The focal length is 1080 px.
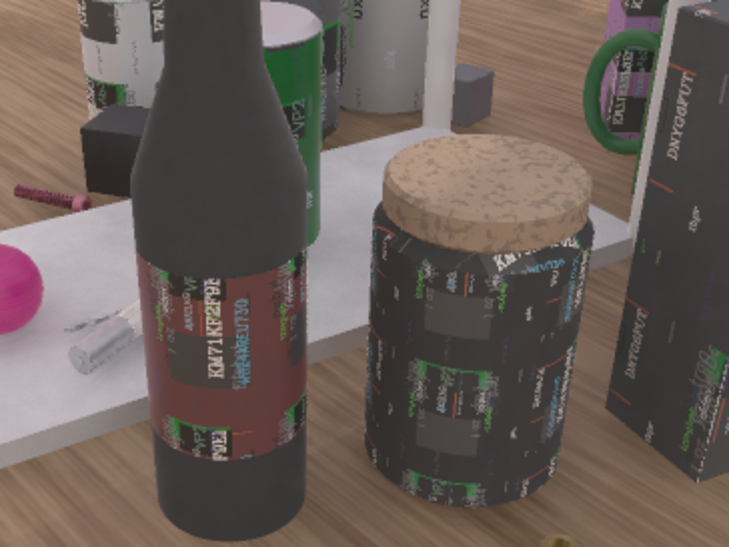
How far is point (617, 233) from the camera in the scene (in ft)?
2.001

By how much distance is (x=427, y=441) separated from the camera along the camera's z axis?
41.0 centimetres

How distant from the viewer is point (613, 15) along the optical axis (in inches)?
29.19

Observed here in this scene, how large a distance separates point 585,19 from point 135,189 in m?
0.730

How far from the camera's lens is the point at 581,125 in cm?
77.9

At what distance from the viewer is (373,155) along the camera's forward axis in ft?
2.284

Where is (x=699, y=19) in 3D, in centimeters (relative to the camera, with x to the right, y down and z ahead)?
(11.5, -8.8, 39.4)

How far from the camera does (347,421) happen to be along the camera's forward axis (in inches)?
18.64

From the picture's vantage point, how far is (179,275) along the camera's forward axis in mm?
350

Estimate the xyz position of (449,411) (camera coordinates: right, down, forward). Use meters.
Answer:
(0.031, 0.051, 0.400)

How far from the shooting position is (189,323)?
1.175ft

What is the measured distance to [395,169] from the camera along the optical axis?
1.295 feet

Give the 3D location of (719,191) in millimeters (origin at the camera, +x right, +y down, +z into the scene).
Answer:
(125, -29, 403)
